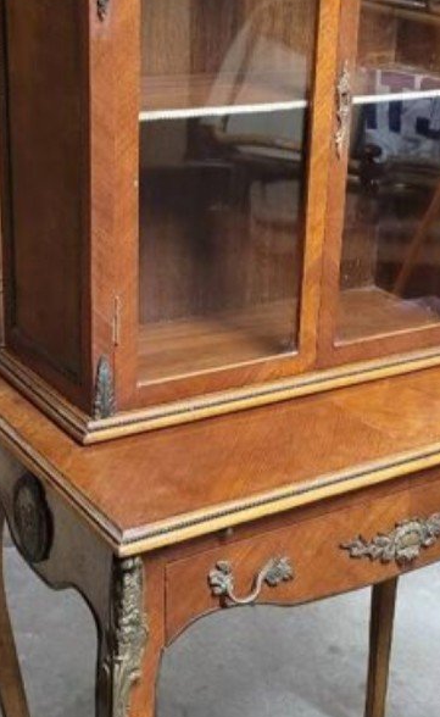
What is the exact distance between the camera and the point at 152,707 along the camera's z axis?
1096mm

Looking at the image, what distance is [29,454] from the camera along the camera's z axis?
1170 mm

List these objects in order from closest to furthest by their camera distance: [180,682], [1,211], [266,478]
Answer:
1. [266,478]
2. [1,211]
3. [180,682]

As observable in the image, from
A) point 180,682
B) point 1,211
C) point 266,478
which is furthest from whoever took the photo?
point 180,682

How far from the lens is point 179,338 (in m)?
1.28

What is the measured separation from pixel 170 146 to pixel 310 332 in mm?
271

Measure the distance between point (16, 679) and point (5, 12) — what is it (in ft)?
2.73

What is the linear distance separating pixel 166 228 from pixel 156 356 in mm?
139

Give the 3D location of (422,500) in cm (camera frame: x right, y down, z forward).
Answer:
(22, 16, 124)

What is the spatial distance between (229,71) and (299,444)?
0.41 metres

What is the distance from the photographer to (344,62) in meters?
1.21

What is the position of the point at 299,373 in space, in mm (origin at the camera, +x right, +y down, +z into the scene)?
(92, 18, 1303)

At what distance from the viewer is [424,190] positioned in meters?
1.40

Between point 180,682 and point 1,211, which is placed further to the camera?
point 180,682

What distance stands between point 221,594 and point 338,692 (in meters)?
0.99

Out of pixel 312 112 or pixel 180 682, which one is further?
pixel 180 682

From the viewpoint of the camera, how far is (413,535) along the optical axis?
4.09ft

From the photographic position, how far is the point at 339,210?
50.0 inches

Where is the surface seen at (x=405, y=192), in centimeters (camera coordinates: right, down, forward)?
(23, -20, 139)

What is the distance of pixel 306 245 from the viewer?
126cm

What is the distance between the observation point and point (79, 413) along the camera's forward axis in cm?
119

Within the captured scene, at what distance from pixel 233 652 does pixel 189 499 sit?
1.14 m
